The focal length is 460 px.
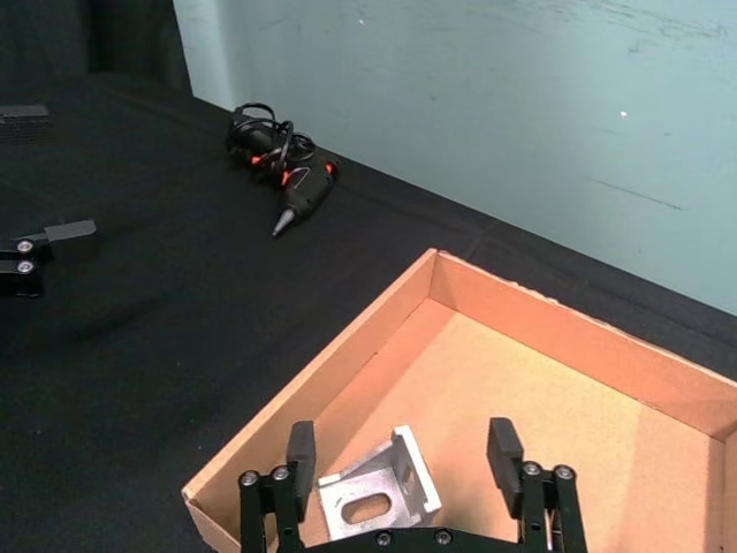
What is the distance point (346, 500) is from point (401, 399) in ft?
0.21

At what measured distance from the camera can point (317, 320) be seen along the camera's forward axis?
11.61 inches

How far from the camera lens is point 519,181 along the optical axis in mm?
674

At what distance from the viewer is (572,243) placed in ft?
2.21

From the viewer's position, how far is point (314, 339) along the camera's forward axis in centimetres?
28.2

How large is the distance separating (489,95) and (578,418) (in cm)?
51.5

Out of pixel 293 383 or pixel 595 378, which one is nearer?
pixel 293 383

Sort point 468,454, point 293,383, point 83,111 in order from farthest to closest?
point 83,111 > point 468,454 > point 293,383

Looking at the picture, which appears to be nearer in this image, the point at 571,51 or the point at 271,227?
the point at 271,227

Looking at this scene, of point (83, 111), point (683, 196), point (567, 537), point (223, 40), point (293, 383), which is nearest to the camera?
point (567, 537)

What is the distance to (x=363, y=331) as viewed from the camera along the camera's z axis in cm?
24.5

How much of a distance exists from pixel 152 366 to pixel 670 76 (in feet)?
1.94

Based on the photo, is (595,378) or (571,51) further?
(571,51)

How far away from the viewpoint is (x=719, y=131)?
0.50 m

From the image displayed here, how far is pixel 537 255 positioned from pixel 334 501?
255mm

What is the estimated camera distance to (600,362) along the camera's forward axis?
0.27 meters

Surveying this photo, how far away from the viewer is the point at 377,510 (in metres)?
0.20

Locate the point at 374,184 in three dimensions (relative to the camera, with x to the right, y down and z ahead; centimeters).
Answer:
(0.7, -8.9, 43.7)

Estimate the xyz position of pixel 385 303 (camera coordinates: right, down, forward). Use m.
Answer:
(0.010, 0.015, 0.258)

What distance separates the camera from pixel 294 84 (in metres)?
0.85

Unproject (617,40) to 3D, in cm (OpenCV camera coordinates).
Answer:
(28.7, -27.2, 51.6)

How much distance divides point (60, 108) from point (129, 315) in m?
0.38

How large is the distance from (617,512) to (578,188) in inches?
19.97
